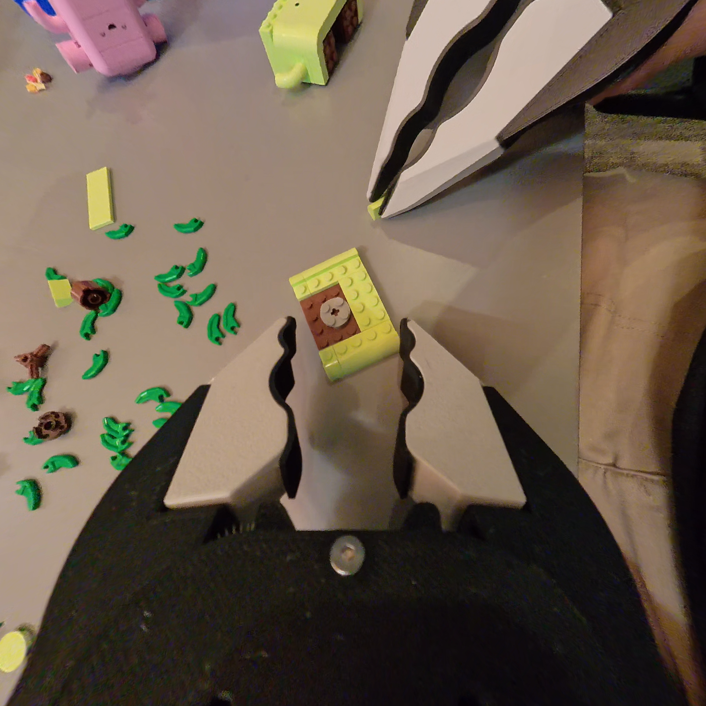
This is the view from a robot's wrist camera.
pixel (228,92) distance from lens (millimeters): 217
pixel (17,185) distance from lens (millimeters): 227
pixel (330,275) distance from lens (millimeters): 160
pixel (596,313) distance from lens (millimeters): 175
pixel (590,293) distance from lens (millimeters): 177
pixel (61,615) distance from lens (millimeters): 46
